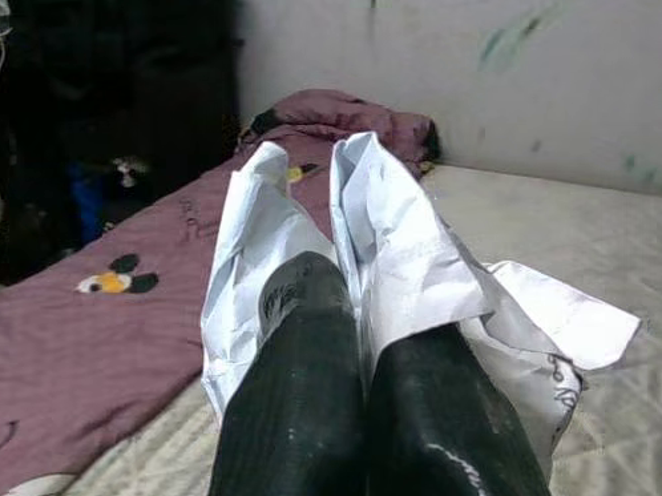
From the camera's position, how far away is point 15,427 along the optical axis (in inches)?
23.02

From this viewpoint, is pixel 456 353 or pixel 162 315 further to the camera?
pixel 162 315

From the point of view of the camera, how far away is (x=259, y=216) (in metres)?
0.111

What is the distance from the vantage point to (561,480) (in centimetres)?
54.2

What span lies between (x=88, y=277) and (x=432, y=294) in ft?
2.986

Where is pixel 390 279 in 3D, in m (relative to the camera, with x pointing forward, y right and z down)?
(0.077, 0.008, 0.005)

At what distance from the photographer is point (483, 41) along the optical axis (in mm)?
1149

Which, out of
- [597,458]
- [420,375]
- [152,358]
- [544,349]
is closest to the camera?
[420,375]

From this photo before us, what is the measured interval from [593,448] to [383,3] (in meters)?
0.996

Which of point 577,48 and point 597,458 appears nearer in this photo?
point 597,458

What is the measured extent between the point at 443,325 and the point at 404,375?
0.40 inches

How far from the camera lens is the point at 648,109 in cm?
105.9

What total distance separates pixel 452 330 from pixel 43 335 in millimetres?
801

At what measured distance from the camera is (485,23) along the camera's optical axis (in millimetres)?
1131

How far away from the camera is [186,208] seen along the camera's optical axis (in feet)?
3.470

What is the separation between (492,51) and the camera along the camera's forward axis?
3.765ft

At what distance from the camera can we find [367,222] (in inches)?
4.15

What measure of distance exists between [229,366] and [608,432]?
2.008ft

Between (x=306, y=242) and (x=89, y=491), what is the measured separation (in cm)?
55.8

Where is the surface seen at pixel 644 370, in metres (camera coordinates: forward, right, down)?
(0.674, 0.380, 0.149)

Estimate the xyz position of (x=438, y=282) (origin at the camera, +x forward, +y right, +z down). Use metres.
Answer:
(0.072, 0.014, 0.005)

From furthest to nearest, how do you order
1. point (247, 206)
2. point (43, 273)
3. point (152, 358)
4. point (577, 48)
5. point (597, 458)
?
point (577, 48)
point (43, 273)
point (152, 358)
point (597, 458)
point (247, 206)

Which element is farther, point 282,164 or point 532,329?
point 282,164
